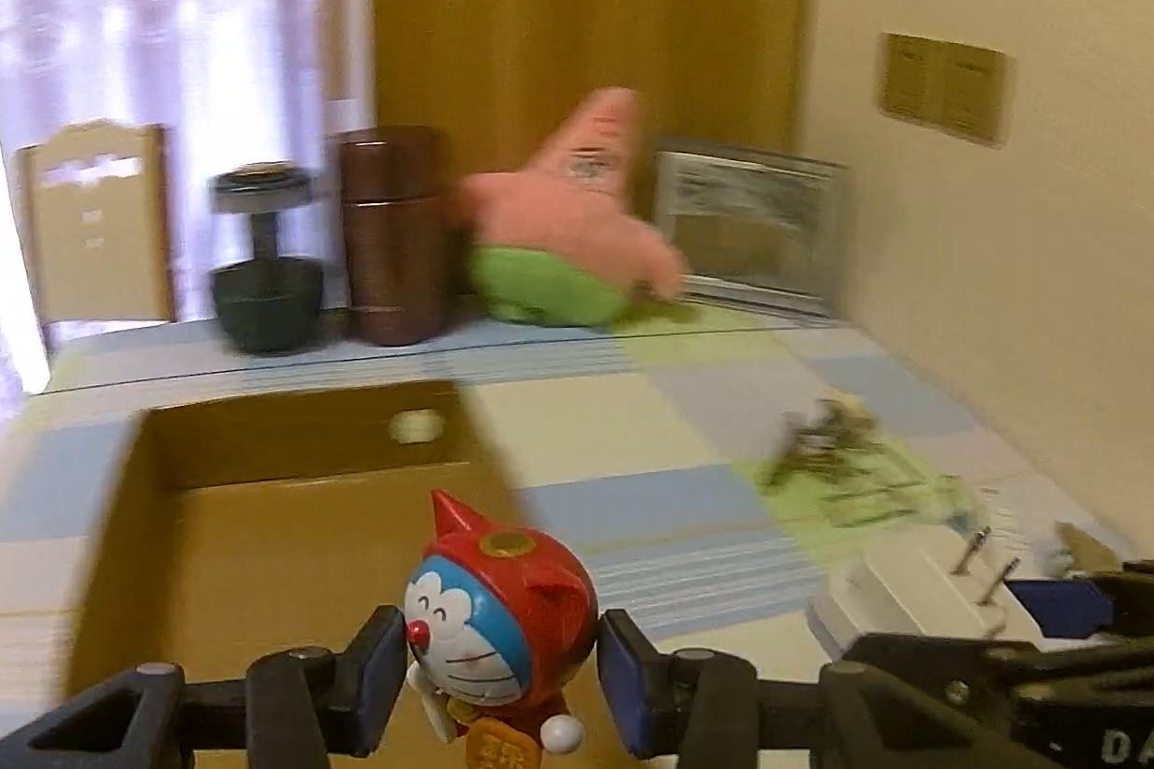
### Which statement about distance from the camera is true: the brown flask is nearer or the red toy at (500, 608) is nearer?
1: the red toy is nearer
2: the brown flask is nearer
1: the red toy is nearer

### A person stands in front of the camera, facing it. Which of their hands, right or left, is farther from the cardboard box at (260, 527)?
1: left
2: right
1: left

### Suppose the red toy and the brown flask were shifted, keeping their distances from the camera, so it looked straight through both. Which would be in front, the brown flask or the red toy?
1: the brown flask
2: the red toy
2: the red toy

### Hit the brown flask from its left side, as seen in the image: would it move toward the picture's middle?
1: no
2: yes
2: yes

